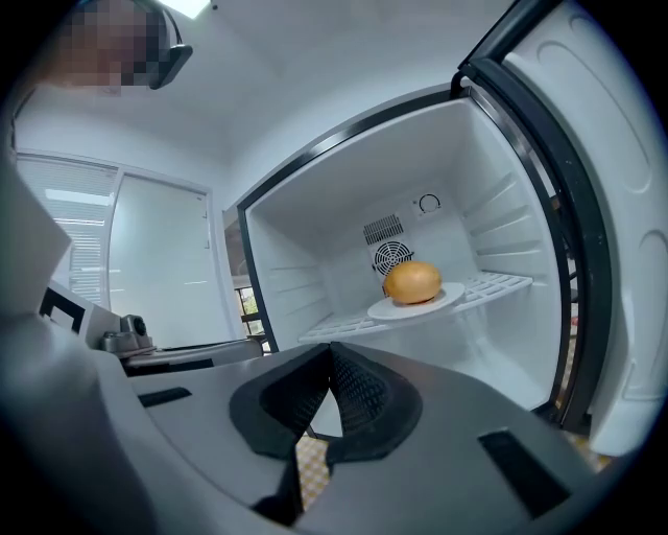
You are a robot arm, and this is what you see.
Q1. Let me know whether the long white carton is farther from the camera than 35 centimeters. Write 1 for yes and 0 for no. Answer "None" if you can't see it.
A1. None

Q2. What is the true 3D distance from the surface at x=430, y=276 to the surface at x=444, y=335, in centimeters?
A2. 21.2

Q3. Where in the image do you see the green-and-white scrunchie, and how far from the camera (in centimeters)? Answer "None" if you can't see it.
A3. None

